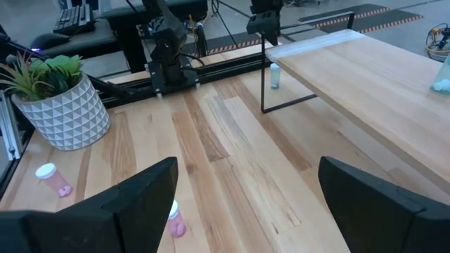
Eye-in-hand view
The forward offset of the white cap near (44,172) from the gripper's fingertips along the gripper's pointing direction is 208 mm.
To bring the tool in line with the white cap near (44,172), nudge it left.
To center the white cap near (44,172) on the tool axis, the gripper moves 298 mm to the left and 134 mm down.
